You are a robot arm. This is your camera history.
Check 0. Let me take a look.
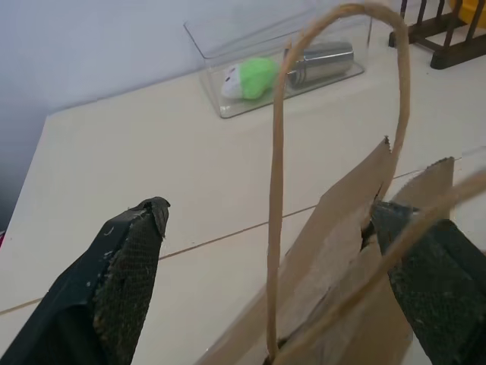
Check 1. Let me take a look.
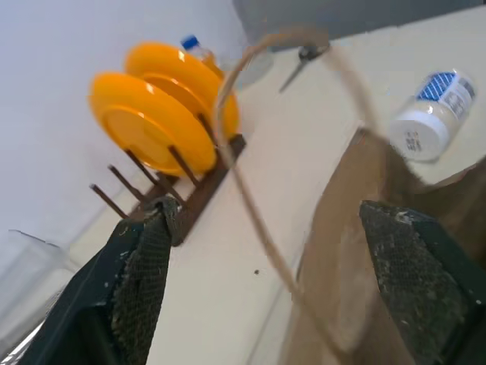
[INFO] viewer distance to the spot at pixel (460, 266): 6.4 cm
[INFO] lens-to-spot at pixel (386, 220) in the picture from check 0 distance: 9.1 cm
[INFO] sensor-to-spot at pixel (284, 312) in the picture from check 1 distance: 26.8 cm
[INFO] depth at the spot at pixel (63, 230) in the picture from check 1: 53.0 cm
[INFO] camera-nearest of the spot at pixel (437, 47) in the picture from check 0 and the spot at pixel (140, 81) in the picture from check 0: the spot at pixel (437, 47) in the picture from check 0
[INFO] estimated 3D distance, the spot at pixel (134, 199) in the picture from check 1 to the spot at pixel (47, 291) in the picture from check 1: 19.1 cm
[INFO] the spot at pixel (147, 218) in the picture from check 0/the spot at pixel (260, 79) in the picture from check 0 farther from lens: the spot at pixel (260, 79) in the picture from check 0
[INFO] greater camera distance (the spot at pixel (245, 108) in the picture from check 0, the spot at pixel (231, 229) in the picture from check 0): the spot at pixel (245, 108) in the picture from check 0
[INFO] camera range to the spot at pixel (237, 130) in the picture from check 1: 53.8 cm
